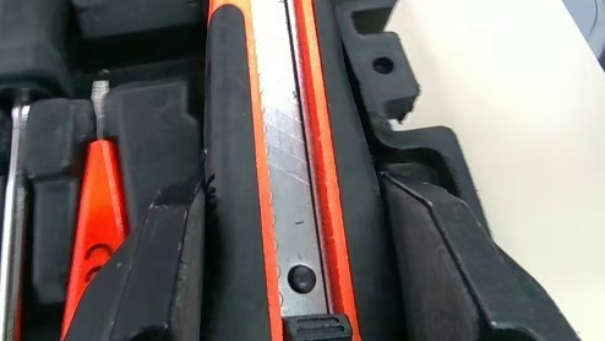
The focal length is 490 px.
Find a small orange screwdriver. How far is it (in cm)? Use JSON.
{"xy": [102, 225], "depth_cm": 10.4}
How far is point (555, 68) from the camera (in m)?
0.145
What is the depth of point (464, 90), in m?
0.142
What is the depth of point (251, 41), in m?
0.103
